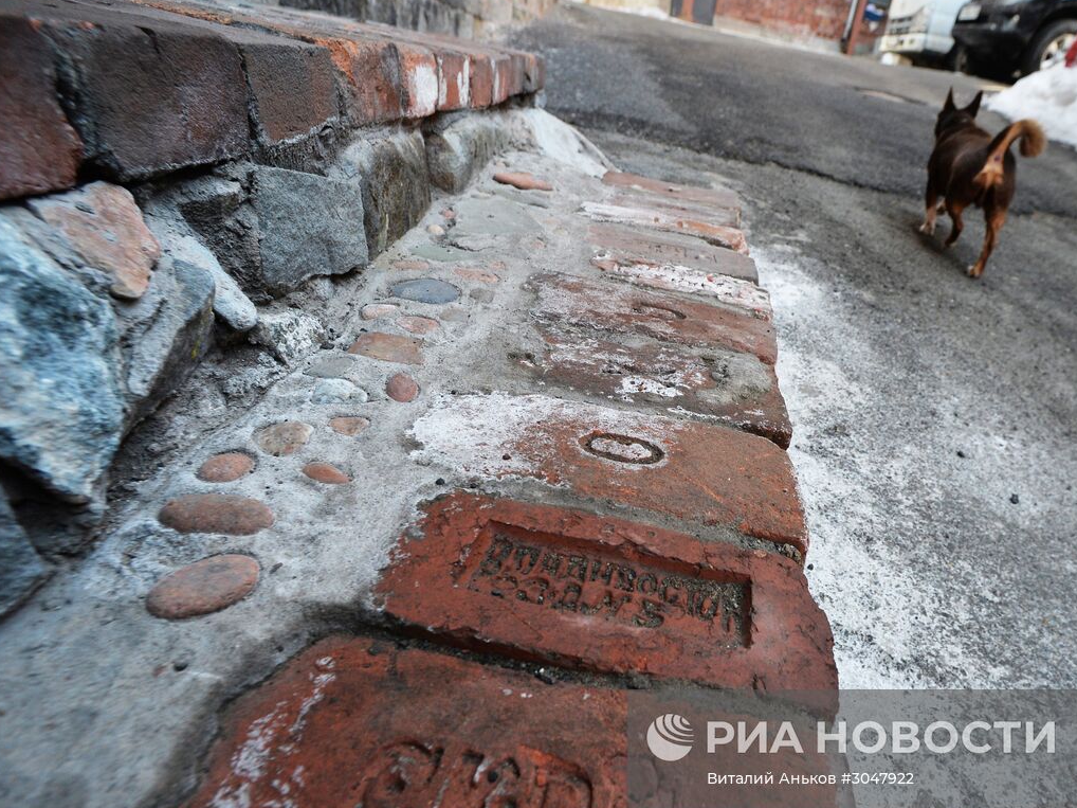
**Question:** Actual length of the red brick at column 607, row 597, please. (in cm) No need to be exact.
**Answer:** around 26 cm

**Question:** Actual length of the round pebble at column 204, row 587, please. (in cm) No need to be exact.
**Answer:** around 6 cm

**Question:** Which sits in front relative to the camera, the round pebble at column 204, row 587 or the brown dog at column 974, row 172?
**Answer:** the round pebble

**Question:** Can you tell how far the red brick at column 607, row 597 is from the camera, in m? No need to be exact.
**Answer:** around 0.44 m

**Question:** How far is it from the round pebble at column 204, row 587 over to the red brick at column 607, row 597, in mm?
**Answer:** around 216 mm

